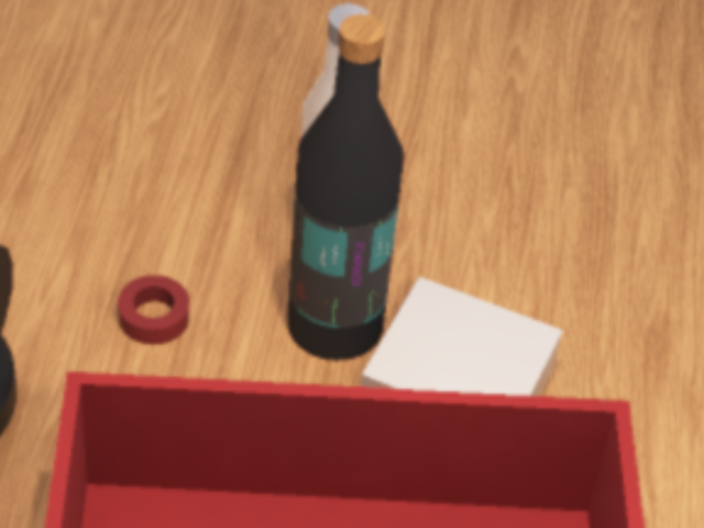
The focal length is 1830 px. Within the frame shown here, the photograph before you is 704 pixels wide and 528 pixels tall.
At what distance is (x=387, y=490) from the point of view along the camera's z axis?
1310 millimetres

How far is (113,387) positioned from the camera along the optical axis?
1.227 m

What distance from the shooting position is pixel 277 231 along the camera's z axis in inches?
58.88

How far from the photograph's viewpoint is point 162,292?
142.4 centimetres

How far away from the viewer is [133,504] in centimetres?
130.1

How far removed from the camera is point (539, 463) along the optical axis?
128.4cm

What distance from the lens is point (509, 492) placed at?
131.0 centimetres
